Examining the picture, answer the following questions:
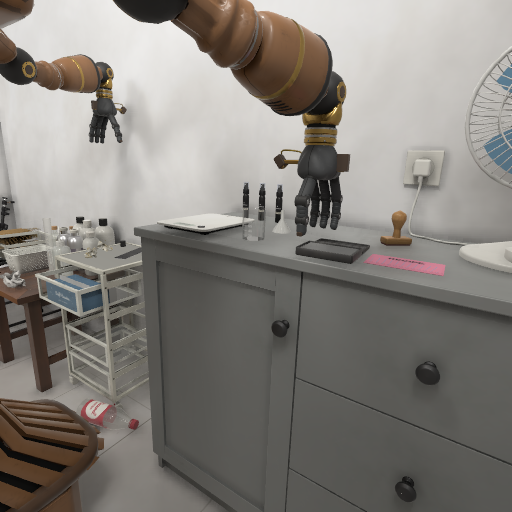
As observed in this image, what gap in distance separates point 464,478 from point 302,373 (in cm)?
30.2

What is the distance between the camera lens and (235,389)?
0.806 meters

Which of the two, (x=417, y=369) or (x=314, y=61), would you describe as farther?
(x=417, y=369)

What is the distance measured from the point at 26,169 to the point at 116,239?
88.0cm

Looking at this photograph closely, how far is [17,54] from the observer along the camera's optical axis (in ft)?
3.096

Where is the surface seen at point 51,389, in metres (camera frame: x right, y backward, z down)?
(-0.864, -1.431, 0.564)

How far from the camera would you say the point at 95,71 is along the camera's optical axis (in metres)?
1.175

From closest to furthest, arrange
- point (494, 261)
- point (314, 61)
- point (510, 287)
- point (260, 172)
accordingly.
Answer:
point (314, 61) < point (510, 287) < point (494, 261) < point (260, 172)

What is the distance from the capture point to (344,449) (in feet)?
2.160

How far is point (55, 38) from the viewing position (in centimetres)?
158.6

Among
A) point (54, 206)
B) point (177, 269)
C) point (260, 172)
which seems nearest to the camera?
point (177, 269)

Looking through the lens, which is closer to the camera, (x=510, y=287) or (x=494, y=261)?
(x=510, y=287)

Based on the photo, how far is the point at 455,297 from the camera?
0.487 meters

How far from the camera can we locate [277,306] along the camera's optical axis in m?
0.679

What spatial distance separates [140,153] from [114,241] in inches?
17.51

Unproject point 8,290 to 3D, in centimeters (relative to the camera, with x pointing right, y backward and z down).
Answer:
(-96.5, -132.1, 13.4)

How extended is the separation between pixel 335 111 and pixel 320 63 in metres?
0.111

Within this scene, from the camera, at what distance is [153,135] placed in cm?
135.5

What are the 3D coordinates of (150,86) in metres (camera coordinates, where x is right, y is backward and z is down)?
(-0.408, -1.311, -0.656)

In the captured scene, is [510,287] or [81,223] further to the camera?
[81,223]

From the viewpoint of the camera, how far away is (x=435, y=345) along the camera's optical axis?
52.6cm

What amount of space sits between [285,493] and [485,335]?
0.576m

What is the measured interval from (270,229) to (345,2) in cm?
61.4
